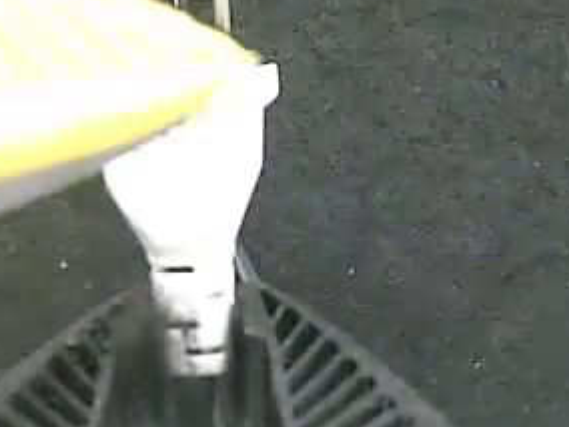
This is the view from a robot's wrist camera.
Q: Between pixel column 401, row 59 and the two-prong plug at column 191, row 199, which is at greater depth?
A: Pixel column 401, row 59 is the more distant one.
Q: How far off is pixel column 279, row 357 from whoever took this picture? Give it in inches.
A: Pixel column 279, row 357 sits about 4.4 in away.
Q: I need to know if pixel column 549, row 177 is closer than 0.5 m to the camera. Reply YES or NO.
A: YES
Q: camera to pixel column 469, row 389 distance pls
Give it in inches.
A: 7.6 in.
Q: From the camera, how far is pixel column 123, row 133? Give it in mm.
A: Roughly 71 mm from the viewpoint.
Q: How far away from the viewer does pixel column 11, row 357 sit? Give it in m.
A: Depth: 0.177 m.
